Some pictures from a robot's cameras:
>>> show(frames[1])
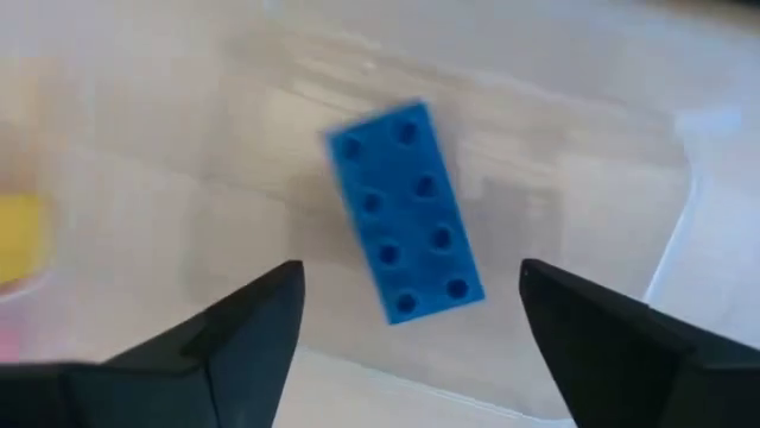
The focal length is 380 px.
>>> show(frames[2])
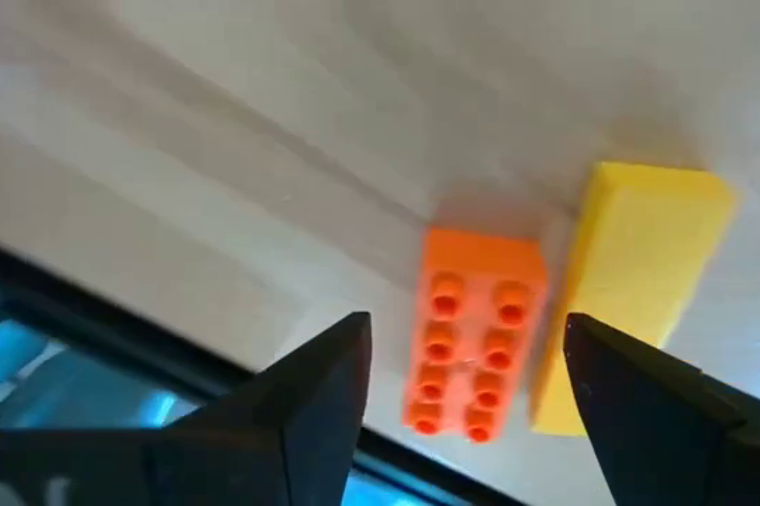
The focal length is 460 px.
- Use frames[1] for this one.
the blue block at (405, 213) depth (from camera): 114mm
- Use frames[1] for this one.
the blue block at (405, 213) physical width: 31mm
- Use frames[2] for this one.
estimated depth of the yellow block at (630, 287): 107mm
